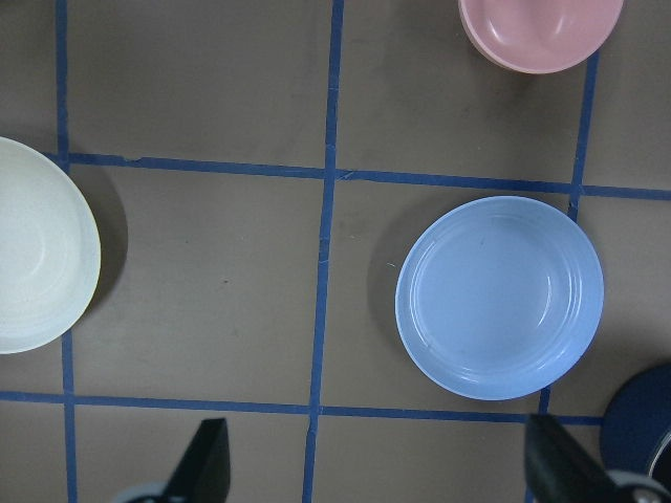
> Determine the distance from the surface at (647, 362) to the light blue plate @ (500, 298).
0.176 m
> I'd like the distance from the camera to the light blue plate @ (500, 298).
0.483 m
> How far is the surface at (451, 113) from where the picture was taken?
0.455 m
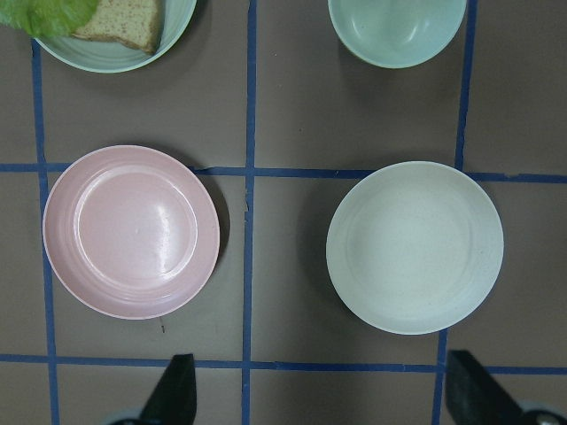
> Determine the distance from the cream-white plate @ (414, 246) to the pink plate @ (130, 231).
0.340 m
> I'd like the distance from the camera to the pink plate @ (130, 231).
0.493 m
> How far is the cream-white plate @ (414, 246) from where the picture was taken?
0.489 m
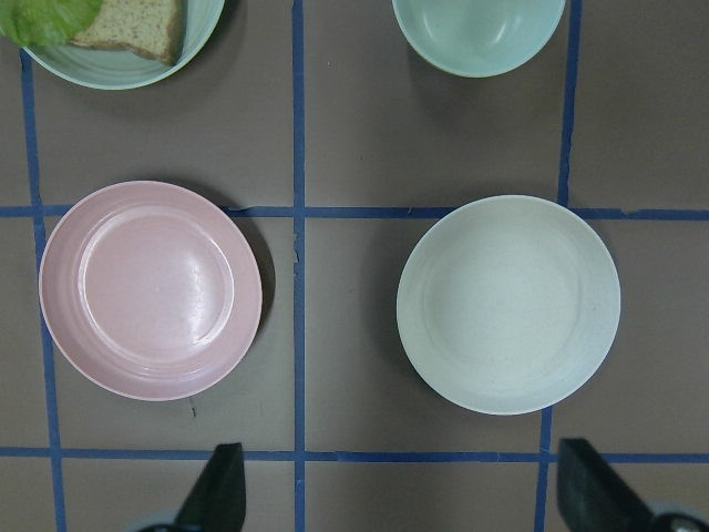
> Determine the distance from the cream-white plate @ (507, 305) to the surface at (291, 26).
0.322 m
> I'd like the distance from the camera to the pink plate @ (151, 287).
0.489 m
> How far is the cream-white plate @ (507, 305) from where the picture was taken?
0.484 m
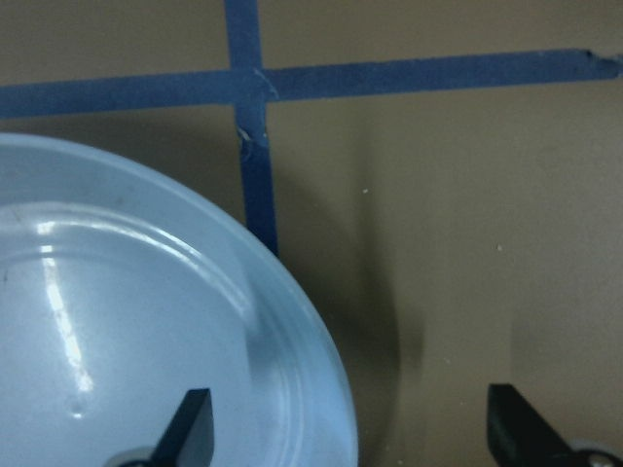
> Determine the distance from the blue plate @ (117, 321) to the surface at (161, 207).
0.048 m
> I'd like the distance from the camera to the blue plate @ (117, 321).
0.156 m
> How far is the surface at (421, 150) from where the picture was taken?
0.144 m
